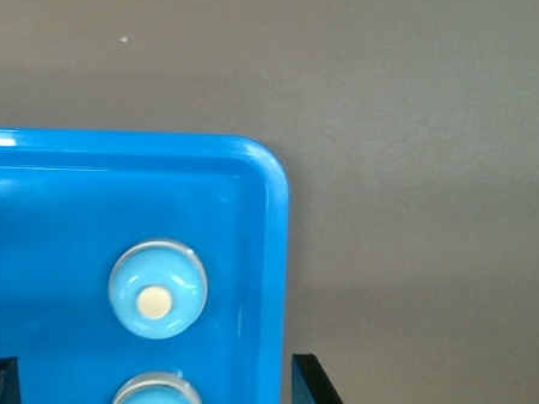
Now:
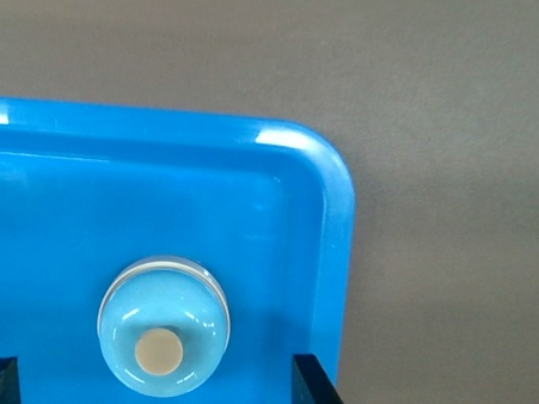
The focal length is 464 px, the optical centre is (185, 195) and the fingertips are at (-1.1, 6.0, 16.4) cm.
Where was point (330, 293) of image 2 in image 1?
[274, 258]
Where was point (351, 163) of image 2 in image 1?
[290, 163]
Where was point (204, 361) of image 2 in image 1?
[188, 311]
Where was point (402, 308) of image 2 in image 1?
[334, 270]
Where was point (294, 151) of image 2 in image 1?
[245, 157]
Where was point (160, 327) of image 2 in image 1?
[154, 286]
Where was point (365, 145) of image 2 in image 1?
[300, 149]
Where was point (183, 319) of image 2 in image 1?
[171, 281]
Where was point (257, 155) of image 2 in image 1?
[220, 161]
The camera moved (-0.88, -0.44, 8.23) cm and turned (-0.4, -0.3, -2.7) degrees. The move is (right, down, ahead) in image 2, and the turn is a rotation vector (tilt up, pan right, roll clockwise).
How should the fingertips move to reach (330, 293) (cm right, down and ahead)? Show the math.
In image 1: (274, 258)
Lens distortion: small
Without the rotation = (274, 258) rotated by (0.4, 0.3, 2.7) degrees = (273, 259)
Parallax in x = 273 - 330 = -57 px
Pixels from centre = 273 - 185 = 88 px
Depth = (focal length * move right - pixels from centre * move ahead) / parallax = (464 * (-0.88) - 88 * 8.23) / (-57) = (-408.32 - 724.24) / (-57) = -1132.56 / (-57) = 19.9 cm
Right of the camera = (x - centre x) * depth / focal length = (330 - 185) * 19.9 / 464 = 6.2 cm
Down from the camera = (y - centre y) * depth / focal length = (293 - 195) * 19.9 / 464 = 4.2 cm
Offset = (right, down, depth) - fingertips = (6.2, 4.2, 19.9) - (-1.1, 6.0, 16.4) = (7.3, -1.8, 3.5) cm
Between the fingers? no
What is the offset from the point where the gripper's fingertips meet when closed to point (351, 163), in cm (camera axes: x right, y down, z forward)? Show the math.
In image 1: (290, 163)
Lens distortion: small
Without the rotation = (290, 163) rotated by (0.4, 0.3, 2.7) degrees = (294, 165)
Parallax in x = 294 - 351 = -57 px
Pixels from centre = 294 - 185 = 109 px
Depth = (focal length * move right - pixels from centre * move ahead) / parallax = (464 * (-0.88) - 109 * 8.23) / (-57) = (-408.32 - 897.07) / (-57) = -1305.39 / (-57) = 22.9 cm
Right of the camera = (x - centre x) * depth / focal length = (351 - 185) * 22.9 / 464 = 8.2 cm
Down from the camera = (y - centre y) * depth / focal length = (163 - 195) * 22.9 / 464 = -1.6 cm
Offset = (right, down, depth) - fingertips = (8.2, -1.6, 22.9) - (-1.1, 6.0, 16.4) = (9.3, -7.6, 6.5) cm
Between the fingers? no
